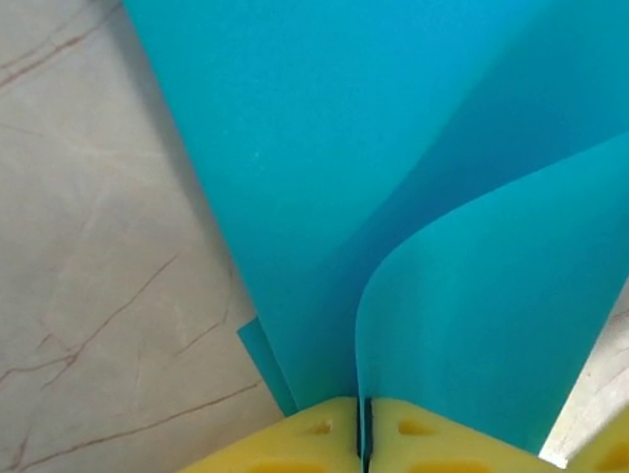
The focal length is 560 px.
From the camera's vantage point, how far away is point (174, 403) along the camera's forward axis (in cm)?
7.8

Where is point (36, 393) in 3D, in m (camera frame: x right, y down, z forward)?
(-0.033, 0.018, 0.069)

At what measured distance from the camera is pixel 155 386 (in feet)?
0.249

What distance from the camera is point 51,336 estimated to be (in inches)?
2.67

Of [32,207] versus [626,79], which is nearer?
[32,207]

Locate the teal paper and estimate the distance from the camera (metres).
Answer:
[411, 89], 0.080 metres

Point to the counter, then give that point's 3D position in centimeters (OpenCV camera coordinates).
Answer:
(29, 232), at (-3.1, 0.0, 6.4)

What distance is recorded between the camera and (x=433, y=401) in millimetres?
99

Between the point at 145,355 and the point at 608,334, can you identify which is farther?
the point at 608,334

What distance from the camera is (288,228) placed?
7.7cm

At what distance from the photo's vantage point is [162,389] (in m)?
0.077

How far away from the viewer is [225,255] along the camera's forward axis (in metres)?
0.076

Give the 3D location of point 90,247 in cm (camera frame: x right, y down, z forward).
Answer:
(-2.6, 0.1, 6.7)

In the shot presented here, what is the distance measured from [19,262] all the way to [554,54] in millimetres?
87

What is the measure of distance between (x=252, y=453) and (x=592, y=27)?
9.2cm

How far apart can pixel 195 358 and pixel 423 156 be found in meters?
0.044

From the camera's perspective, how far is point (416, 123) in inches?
3.25

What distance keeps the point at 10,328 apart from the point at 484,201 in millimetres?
71

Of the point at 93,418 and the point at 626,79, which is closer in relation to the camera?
the point at 93,418
